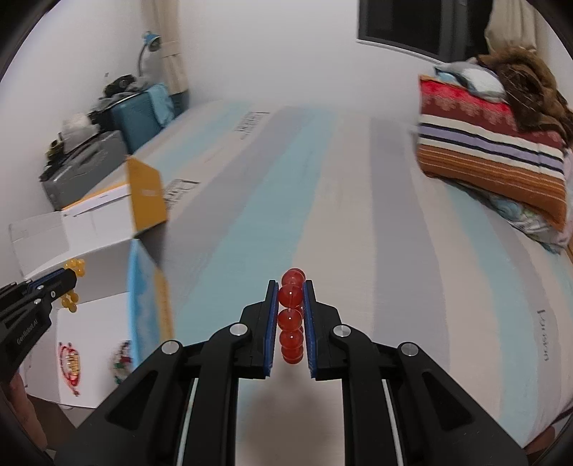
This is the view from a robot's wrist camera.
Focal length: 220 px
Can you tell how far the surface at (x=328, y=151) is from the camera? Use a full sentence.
The distance between the lens and the surface at (x=328, y=151) is 71.9 cm.
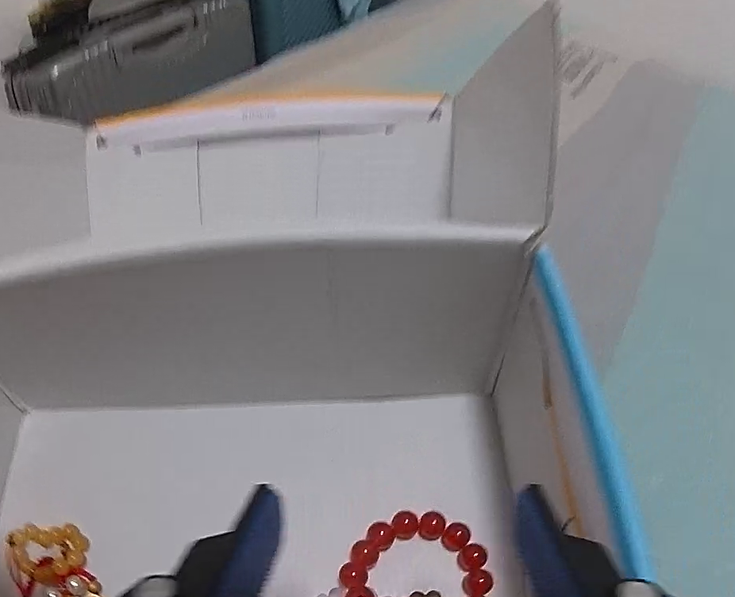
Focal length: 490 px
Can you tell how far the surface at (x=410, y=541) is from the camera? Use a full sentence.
The distance between the lens and the surface at (x=410, y=541) is 22.4 cm.
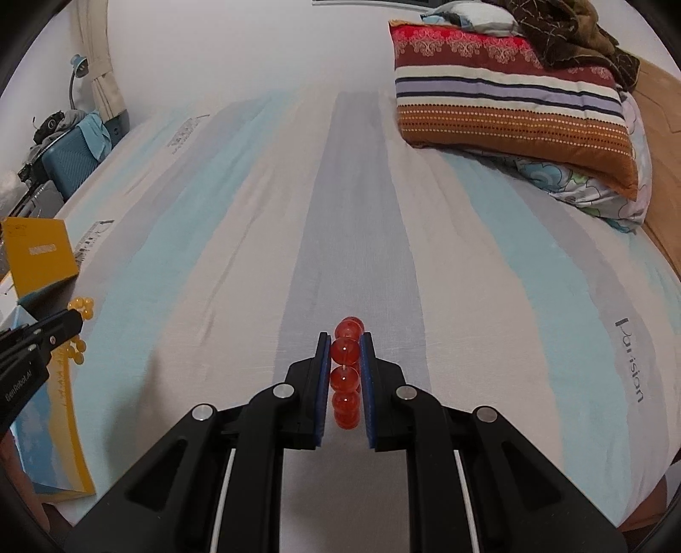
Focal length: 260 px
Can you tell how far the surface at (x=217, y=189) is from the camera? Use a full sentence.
The distance between the lens and the surface at (x=217, y=189) is 45.5 cm.
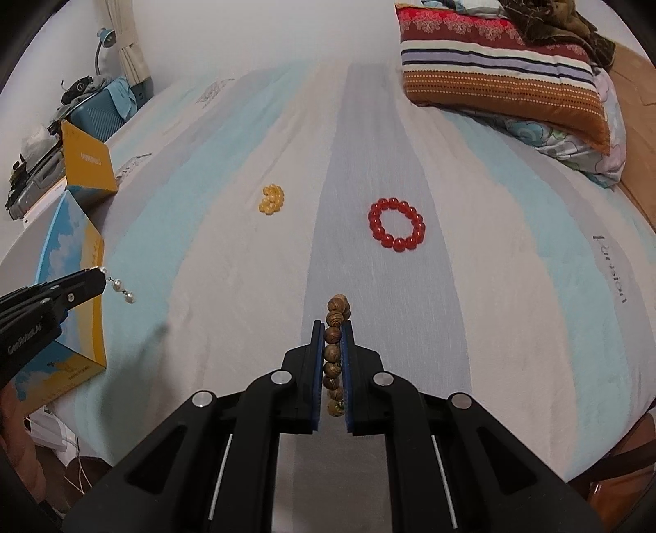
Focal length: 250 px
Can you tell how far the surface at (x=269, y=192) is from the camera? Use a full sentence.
The distance between the lens and the surface at (x=269, y=192) is 32.1 cm.
